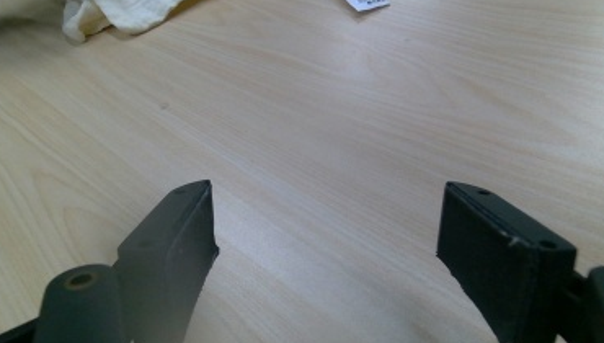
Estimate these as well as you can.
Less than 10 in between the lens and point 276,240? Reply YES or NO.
YES

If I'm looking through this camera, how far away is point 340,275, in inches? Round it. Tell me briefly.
Point 340,275 has a depth from the camera of 5 in.

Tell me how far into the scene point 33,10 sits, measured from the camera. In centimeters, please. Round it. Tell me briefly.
Point 33,10 lies at roughly 35 cm from the camera.

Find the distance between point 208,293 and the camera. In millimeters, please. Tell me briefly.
In this image, the depth of point 208,293 is roughly 142 mm.

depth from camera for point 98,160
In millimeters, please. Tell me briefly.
Point 98,160 lies at roughly 199 mm from the camera.

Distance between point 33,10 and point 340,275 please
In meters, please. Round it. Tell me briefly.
Measured point to point, point 33,10 and point 340,275 are 0.40 m apart.

